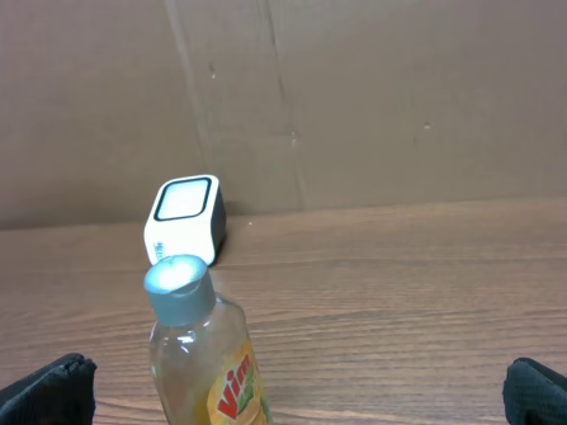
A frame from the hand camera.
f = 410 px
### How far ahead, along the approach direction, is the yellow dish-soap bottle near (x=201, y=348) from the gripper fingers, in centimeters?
Approx. 9.4 centimeters

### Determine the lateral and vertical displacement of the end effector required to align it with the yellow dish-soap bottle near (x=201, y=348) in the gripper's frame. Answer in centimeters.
5.6 centimeters to the left; 7.4 centimeters down

